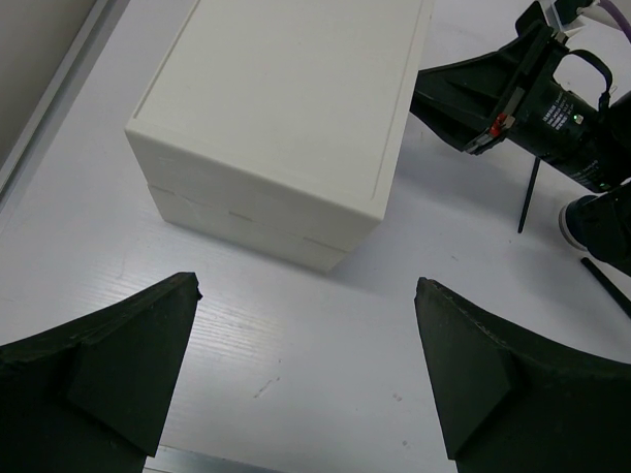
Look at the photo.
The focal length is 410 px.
Query: At what distance from the camera does the white table at (82, 226) appear?
Result: approx. 14.7 inches
Query: How far off is the spot at (496, 107) from whoever took this picture?
Result: approx. 12.6 inches
Query: What's the spatial distance between the spot at (255, 337) and the white table at (82, 226)?
Result: approx. 7.5 inches
Query: i need the depth for the white rectangular box at (289, 102)
Result: approx. 10.6 inches
Query: Can you estimate how far the spot at (403, 437) is from the spot at (250, 101)?
Result: approx. 12.6 inches
Query: Depth-wise, how much farther is the spot at (255, 337) than the spot at (415, 30)?
Result: approx. 2.4 inches
